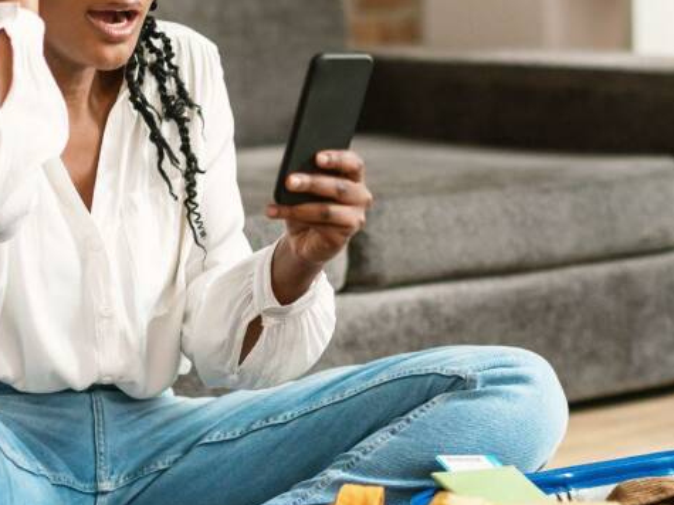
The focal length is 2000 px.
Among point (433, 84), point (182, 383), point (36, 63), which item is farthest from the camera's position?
point (433, 84)

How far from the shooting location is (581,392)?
3212 mm

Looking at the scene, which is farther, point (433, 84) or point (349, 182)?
point (433, 84)

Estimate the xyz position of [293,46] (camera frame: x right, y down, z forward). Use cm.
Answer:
(-8, -39, 385)

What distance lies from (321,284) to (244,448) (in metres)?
0.18

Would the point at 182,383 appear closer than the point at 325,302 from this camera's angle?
No

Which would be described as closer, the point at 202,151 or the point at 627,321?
the point at 202,151

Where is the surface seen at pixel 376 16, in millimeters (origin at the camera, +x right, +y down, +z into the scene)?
(97, -572, 4873)

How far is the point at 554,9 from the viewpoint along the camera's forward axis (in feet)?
15.7

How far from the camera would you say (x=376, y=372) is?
206 cm

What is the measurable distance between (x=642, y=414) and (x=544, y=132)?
26.6 inches

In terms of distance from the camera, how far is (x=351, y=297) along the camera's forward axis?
2.96 metres

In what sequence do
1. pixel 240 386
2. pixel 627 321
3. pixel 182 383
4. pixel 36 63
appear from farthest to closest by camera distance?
pixel 627 321
pixel 182 383
pixel 240 386
pixel 36 63

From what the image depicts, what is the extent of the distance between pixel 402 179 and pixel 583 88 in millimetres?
530

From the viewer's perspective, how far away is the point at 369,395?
6.69 ft

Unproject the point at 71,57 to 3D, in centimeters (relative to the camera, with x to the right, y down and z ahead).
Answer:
(-26, -19, 195)

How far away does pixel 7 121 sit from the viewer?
1.73 m

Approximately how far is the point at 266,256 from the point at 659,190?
149 centimetres

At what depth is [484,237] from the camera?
3.12 meters

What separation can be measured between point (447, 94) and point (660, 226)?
2.24ft

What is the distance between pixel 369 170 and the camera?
11.0ft

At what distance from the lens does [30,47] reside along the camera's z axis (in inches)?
69.4

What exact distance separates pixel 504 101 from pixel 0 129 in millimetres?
2119
